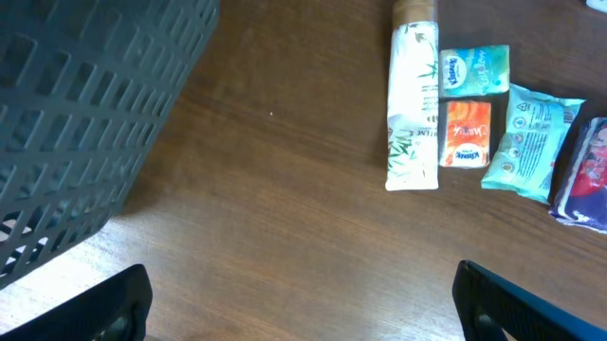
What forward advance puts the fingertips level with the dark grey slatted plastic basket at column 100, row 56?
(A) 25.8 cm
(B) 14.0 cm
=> B
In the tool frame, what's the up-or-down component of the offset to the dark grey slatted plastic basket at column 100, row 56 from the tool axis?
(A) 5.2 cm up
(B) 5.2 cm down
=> A
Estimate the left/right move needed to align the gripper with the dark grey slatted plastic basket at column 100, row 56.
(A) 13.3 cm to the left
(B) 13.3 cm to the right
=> A
